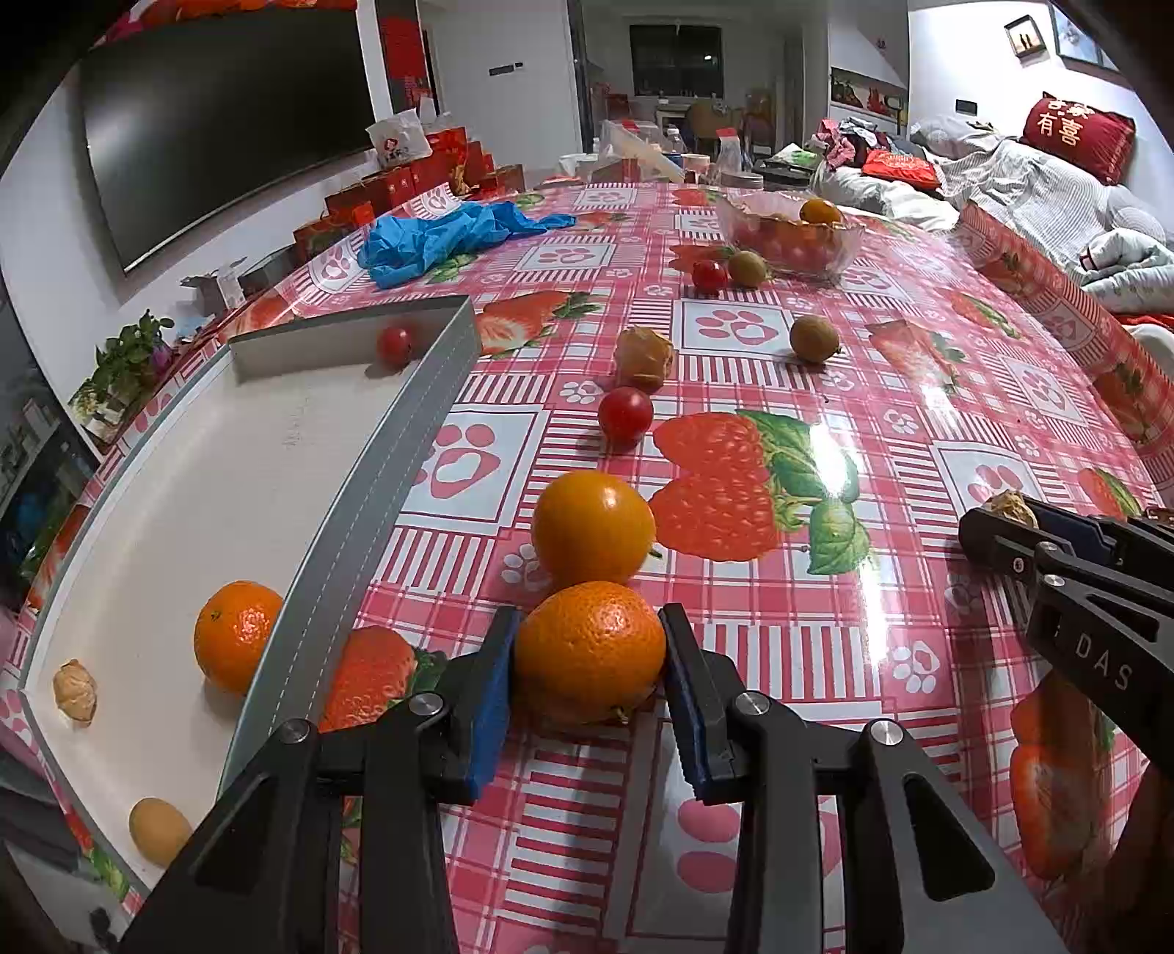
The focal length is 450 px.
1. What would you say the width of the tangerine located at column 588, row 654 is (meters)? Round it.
Measured across, the tangerine located at column 588, row 654 comes to 0.03 m.
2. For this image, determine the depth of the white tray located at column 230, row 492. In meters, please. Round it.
The white tray located at column 230, row 492 sits 0.18 m from the camera.
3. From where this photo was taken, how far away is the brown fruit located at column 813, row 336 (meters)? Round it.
The distance between the lens and the brown fruit located at column 813, row 336 is 0.20 m.
